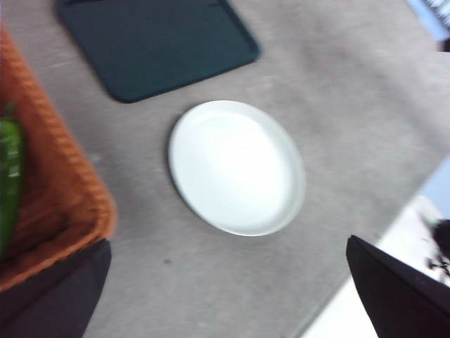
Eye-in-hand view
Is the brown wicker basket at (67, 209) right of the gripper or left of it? Left for the brown wicker basket at (67, 209).
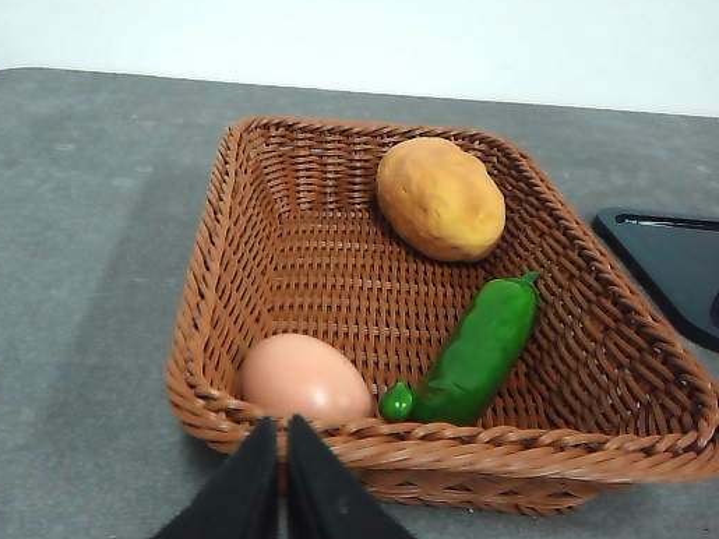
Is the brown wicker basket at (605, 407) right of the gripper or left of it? Right for the brown wicker basket at (605, 407).
